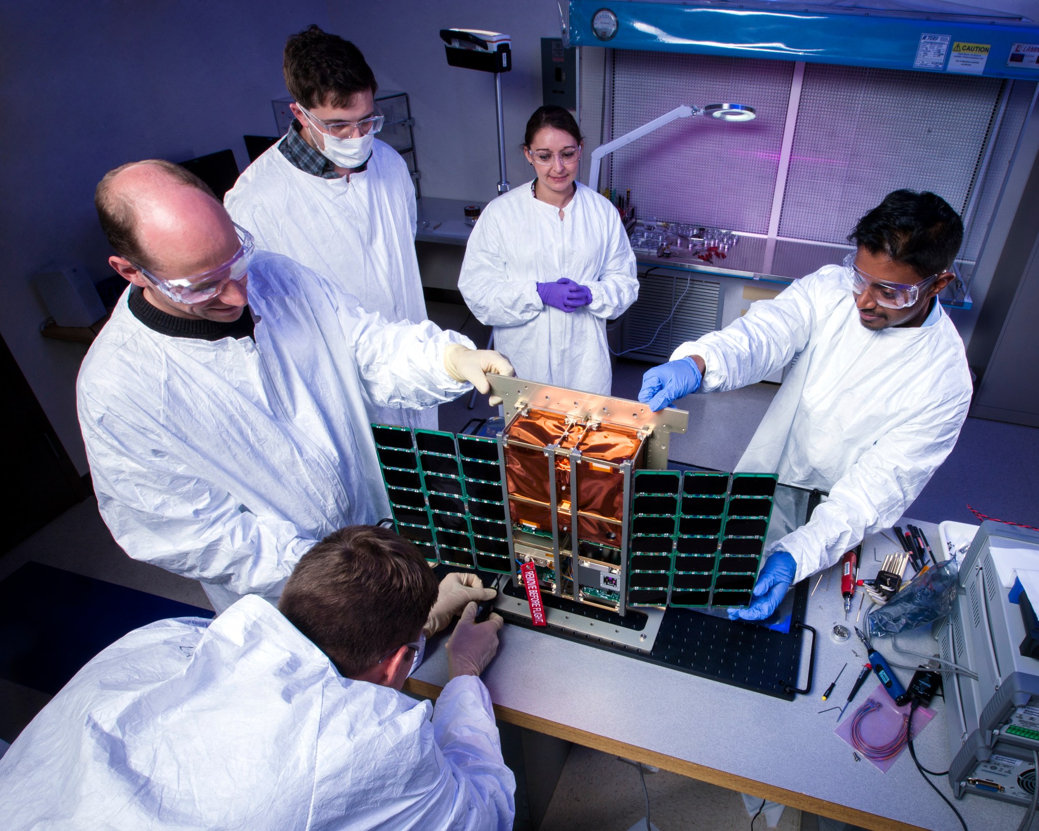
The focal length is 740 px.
spatial distance the clear safety glasses seen at (208,277) to the metal base plate seen at (586,623): 72.0 cm
width (the pink anti-static mat): 12.3 cm
the clear safety glasses seen at (208,277) longest dimension: 13.3 cm
the metal base plate seen at (586,623) len: 24.4 cm
the metal base plate seen at (586,623) distance to camera: 110.8 cm
3D dist the magnifier lamp seen at (667,118) to the man wearing face mask seen at (337,191): 93.4 cm
further back: the magnifier lamp seen at (667,118) or the clear safety glasses seen at (208,277): the magnifier lamp
